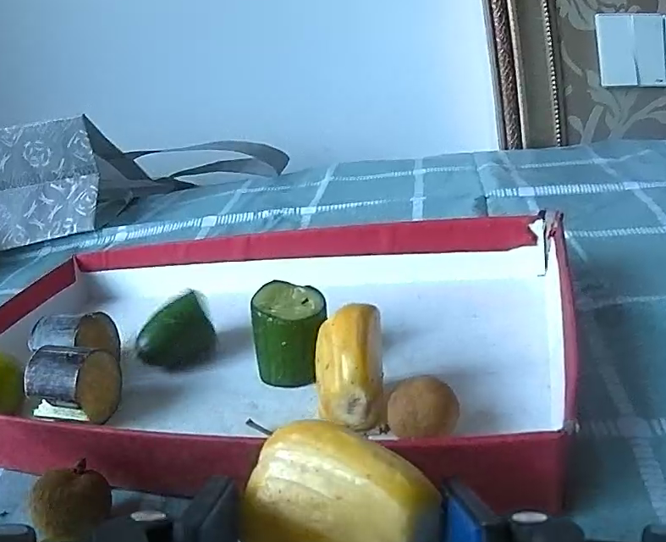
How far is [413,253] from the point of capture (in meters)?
0.353

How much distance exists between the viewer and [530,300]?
311 millimetres

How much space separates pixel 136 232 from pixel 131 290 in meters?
0.164

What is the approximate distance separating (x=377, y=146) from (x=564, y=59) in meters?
0.262

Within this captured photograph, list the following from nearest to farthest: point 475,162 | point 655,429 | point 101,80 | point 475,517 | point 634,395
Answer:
point 475,517 → point 655,429 → point 634,395 → point 475,162 → point 101,80

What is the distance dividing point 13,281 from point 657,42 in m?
0.735

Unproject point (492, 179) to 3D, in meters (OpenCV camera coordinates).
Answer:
(0.141, -0.082, 0.548)

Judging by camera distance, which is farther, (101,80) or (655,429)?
(101,80)

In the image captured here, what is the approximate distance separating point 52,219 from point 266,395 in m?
0.405

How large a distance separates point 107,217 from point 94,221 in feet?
0.087

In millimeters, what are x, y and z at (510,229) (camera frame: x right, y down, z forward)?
(97, -24, 337)

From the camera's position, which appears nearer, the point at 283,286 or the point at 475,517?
the point at 475,517

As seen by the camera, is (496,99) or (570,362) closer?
(570,362)

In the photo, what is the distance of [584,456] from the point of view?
7.92 inches

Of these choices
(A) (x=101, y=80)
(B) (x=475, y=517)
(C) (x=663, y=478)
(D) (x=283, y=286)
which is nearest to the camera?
(B) (x=475, y=517)

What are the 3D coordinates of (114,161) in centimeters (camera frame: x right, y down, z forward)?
(-22.6, -11.7, 62.5)

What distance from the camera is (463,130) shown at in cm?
77.8

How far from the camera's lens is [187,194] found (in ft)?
2.219

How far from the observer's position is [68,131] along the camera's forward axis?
0.562m

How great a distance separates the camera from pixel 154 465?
207 mm

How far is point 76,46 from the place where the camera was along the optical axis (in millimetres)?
810

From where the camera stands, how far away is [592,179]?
50.6cm

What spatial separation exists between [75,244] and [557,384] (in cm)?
47.8
